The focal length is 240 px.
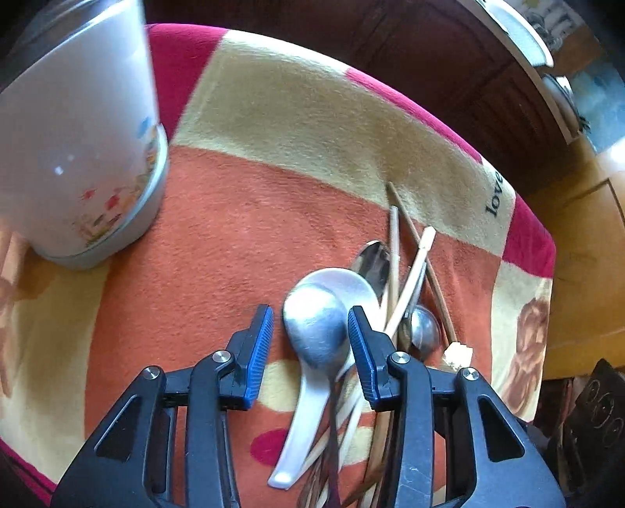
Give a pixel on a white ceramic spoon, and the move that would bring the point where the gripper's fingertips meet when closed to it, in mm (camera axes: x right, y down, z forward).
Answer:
[340,279], offset (18, -21, 11)

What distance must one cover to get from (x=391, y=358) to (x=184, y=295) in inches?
4.05

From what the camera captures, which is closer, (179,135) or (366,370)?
(366,370)

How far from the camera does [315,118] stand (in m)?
0.149

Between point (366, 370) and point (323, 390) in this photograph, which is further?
point (323, 390)

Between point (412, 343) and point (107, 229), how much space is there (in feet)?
0.624

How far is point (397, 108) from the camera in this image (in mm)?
153

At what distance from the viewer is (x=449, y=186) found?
0.600ft

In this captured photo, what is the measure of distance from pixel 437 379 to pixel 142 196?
0.148 m

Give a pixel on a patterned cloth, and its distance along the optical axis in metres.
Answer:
(274, 117), 0.143 metres

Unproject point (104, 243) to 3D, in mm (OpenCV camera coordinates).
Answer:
(-99, -6, 85)

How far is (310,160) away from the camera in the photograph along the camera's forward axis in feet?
0.514

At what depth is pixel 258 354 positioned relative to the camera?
0.087 meters

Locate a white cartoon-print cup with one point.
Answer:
[78, 137]

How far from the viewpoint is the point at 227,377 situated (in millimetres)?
73

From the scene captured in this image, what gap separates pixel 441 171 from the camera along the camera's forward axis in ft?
0.580

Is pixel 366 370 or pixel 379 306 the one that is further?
pixel 379 306

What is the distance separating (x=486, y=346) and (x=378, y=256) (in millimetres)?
179

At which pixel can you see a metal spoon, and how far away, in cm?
(315, 324), 12.3 cm

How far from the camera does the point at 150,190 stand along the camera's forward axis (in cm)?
9.9

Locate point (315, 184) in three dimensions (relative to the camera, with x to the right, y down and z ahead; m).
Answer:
(0.004, -0.048, 0.158)
